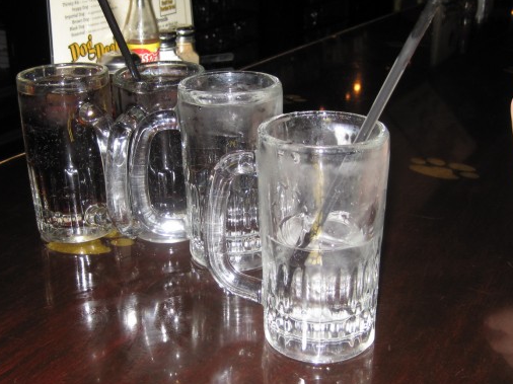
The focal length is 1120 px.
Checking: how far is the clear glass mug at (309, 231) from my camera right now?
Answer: 0.70 meters
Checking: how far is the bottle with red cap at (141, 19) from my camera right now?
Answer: 1.12 meters
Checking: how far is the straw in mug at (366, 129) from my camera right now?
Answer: 0.70 meters
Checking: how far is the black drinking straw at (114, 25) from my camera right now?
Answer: 0.87 meters
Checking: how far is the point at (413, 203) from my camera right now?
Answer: 0.93 meters
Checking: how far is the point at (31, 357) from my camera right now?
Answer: 0.72 meters
